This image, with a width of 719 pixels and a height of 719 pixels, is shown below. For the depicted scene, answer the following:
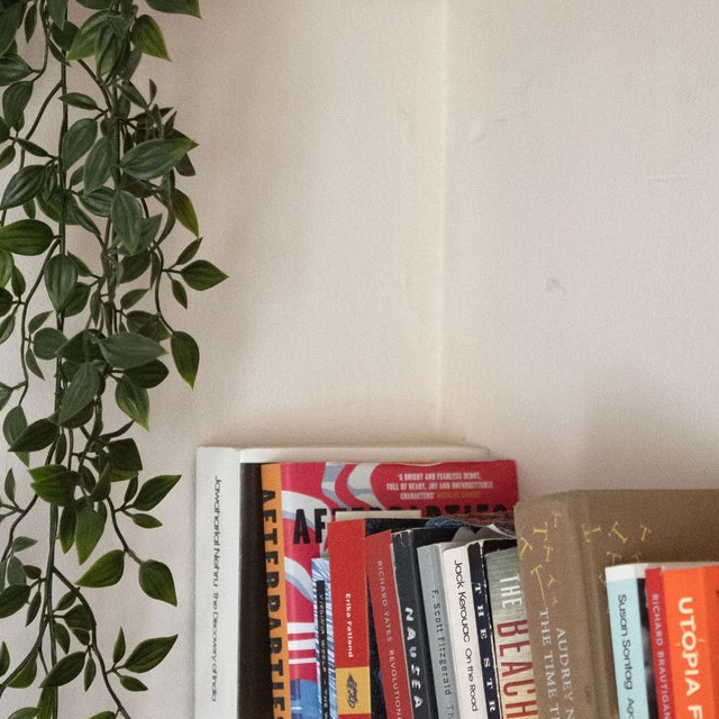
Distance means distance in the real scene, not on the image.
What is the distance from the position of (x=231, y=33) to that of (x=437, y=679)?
49cm

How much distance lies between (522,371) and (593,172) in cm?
16

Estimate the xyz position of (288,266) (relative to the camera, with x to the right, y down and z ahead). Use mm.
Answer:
(-52, -68, 1219)

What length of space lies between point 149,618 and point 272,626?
0.34 feet

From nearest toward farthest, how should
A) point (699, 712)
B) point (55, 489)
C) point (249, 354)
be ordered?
point (699, 712) → point (55, 489) → point (249, 354)

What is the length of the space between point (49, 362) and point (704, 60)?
0.48 metres

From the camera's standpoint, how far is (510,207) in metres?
1.22

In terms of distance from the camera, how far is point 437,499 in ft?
3.71

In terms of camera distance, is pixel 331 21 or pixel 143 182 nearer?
pixel 143 182

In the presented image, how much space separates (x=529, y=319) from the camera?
1.20m

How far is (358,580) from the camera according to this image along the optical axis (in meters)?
1.05

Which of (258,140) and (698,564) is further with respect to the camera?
(258,140)

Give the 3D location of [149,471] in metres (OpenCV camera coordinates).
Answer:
(-0.14, 0.08, 1.16)

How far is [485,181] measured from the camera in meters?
1.24

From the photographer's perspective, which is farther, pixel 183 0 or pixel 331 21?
pixel 331 21

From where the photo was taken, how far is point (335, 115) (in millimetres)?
1241

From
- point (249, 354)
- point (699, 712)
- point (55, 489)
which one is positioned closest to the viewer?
point (699, 712)

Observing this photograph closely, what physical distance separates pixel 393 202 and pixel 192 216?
0.28m

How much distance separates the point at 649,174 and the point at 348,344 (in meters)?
0.27

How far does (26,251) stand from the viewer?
986mm

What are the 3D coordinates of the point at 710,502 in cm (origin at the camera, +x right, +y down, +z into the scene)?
(20, 8, 92)

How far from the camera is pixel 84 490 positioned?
1.03 metres

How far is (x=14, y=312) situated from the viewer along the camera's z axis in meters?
1.06
